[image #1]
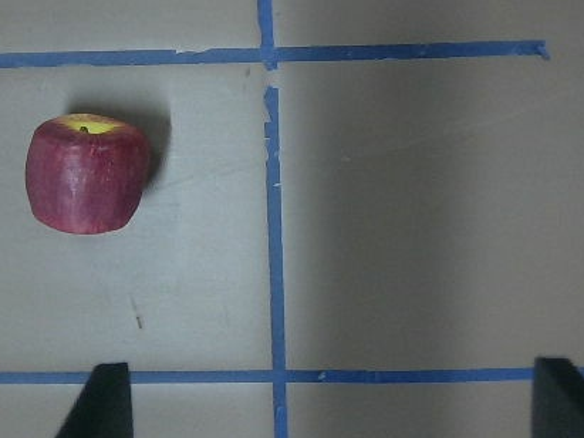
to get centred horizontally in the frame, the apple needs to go right.
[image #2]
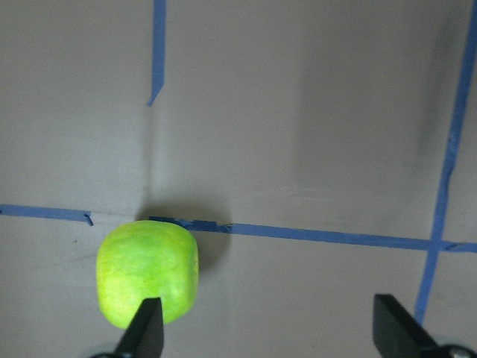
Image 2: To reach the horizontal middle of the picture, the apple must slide right.
